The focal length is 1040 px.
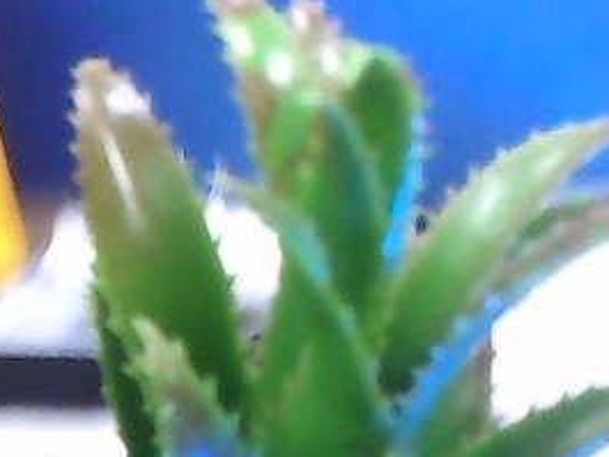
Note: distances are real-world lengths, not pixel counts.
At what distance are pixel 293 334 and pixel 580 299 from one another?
52.7cm

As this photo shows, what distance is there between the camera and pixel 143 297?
101 millimetres

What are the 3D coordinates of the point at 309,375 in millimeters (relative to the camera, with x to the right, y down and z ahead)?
(0, 14, 98)

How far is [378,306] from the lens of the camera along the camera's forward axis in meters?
0.104

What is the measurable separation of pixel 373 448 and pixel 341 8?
0.581 m

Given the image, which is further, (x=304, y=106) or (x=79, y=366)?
(x=79, y=366)

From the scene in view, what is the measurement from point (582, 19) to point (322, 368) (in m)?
0.604

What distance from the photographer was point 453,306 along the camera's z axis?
10.0 cm

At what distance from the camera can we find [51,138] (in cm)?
70.6

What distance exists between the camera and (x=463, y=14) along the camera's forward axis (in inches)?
25.88

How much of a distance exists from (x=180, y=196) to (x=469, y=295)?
0.030 m

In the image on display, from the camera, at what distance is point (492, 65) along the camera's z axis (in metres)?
0.673

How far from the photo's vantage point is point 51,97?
2.267 ft

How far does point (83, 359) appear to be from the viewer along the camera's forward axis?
20.24 inches

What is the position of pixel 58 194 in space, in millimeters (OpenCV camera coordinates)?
(-172, -24, 726)
